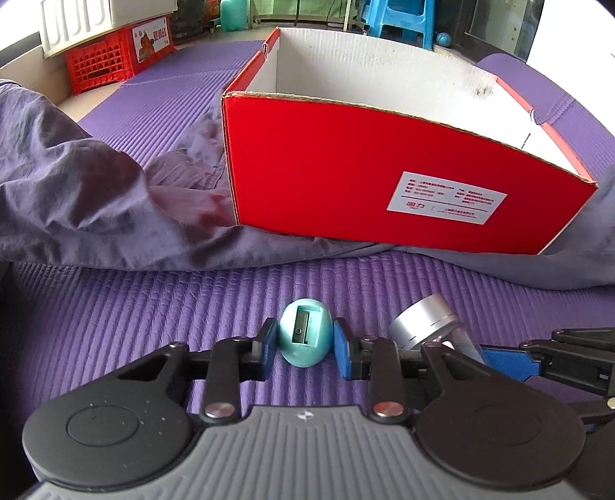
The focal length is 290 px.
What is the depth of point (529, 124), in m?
0.206
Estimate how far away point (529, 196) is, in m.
0.151
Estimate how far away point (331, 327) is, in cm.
14.3
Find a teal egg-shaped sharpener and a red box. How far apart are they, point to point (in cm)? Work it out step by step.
Teal egg-shaped sharpener: at (306, 325), depth ≈ 14.2 cm
Red box: at (357, 137), depth ≈ 13.5 cm
Gap in the image plane ≈ 9.8 cm
Depth gap = 14.2 - 13.5 = 0.7 cm
Total distance = sqrt(gap in the image plane^2 + depth gap^2) = sqrt(9.8^2 + 0.7^2) = 9.8 cm
